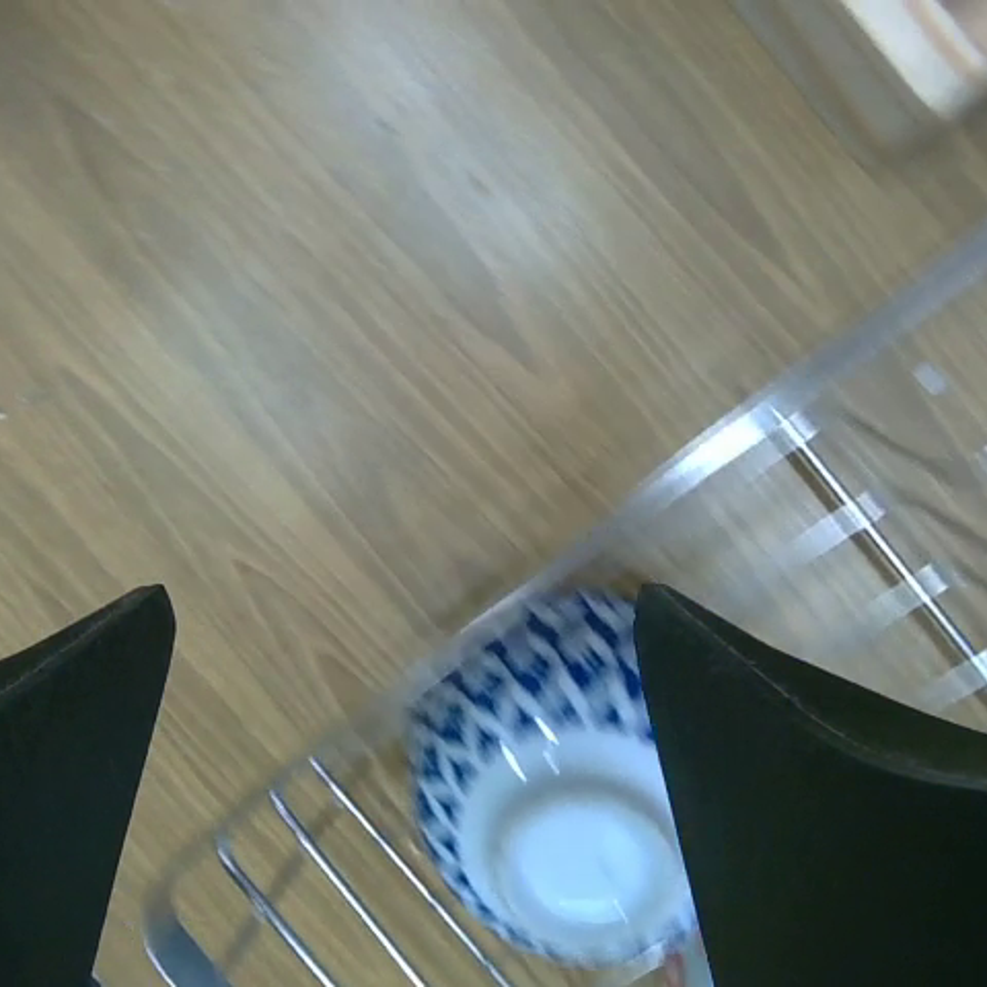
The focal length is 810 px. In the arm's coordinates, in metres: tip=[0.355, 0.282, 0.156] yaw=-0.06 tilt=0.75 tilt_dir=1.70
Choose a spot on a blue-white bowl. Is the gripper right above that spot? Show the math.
Blue-white bowl: pixel (543, 821)
Spot straight below the gripper: (482, 501)
Error right in the picture ≈ 0.024 m
Error up in the picture ≈ -0.074 m
Picture right, in the arm's axes = (cos(yaw), sin(yaw)) = (cos(-0.06), sin(-0.06)) = (0.998, -0.060)
Picture up, in the arm's axes = (-sin(yaw), cos(yaw)) = (0.060, 0.998)
Move = error right × picture right + error up × picture up = 0.024 × (0.998, -0.060) + (-0.074) × (0.060, 0.998) = (0.020, -0.075) m
Goal = tip + move = (0.355, 0.282) + (0.020, -0.075) = (0.375, 0.207) m
Distance to move = √(0.020² + (-0.075)²) = 0.078 m
Lined up (within 0.02 m)? 0.078 ≥ 0.02, so no
